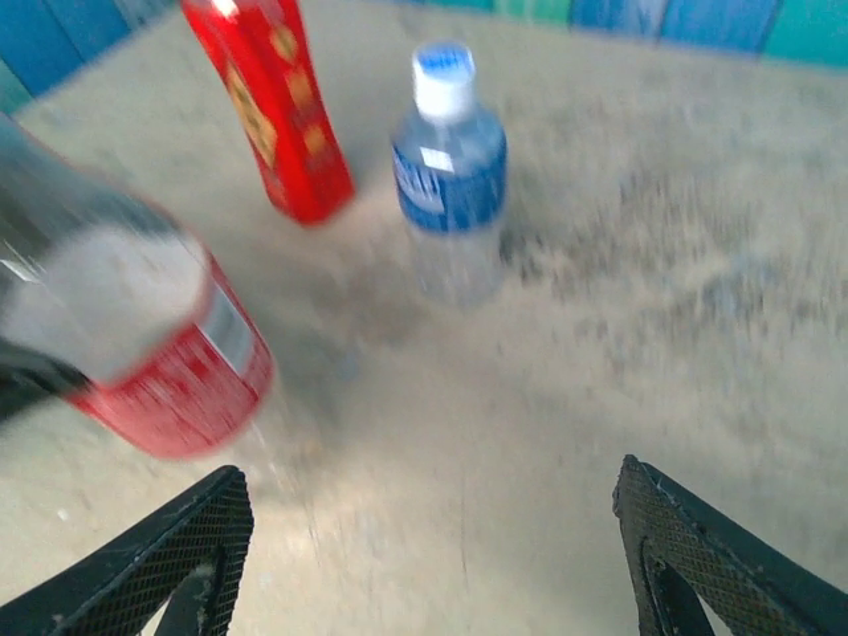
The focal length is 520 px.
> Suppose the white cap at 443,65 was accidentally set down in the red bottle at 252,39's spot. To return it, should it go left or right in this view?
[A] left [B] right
[B] right
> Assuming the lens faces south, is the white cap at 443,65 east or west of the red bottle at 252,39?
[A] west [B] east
[A] west
